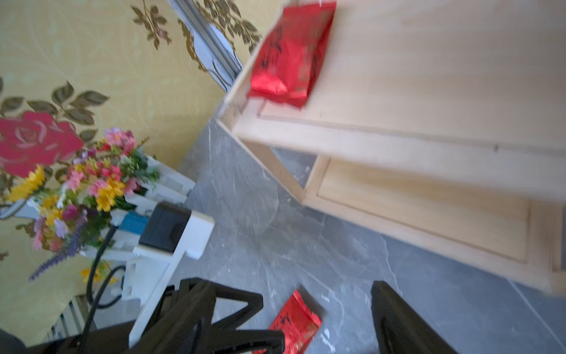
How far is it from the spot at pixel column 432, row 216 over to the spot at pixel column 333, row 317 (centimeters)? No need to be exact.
19 cm
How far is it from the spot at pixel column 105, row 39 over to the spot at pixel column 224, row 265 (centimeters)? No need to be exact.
51 cm
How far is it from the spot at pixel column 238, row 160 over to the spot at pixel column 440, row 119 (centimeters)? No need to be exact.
41 cm
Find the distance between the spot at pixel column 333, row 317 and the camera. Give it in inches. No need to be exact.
11 in
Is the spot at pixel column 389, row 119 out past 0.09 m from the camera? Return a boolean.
true
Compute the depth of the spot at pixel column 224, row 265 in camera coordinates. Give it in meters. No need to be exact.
0.37 m
